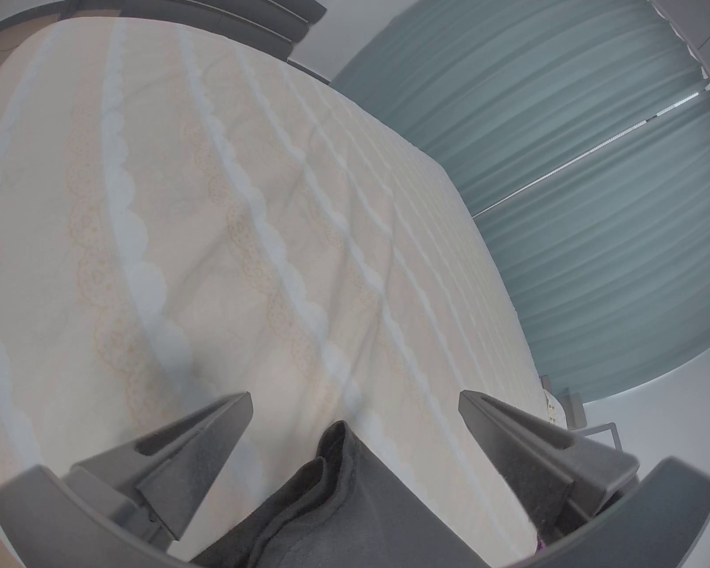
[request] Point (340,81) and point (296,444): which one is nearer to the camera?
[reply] Point (296,444).
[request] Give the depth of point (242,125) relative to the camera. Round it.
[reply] 16 cm.
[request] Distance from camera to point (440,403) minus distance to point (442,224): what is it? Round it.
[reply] -29 cm.
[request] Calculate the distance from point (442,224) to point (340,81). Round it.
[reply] 193 cm.
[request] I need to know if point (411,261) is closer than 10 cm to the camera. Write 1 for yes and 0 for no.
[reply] 0
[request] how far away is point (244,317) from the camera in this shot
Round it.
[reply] 11 cm.
